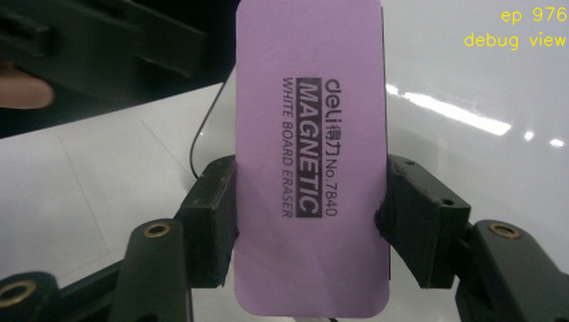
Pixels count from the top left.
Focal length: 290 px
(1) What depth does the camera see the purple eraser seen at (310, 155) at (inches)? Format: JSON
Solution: {"value_in": 3.5}
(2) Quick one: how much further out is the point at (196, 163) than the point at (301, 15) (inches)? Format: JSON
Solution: {"value_in": 7.1}
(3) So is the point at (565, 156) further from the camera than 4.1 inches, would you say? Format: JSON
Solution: {"value": true}
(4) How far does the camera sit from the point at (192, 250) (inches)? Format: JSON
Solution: {"value_in": 2.7}
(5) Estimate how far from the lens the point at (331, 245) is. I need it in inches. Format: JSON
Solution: {"value_in": 3.6}
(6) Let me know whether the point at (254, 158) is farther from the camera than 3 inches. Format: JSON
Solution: {"value": true}
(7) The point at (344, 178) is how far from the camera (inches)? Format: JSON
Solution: {"value_in": 3.5}
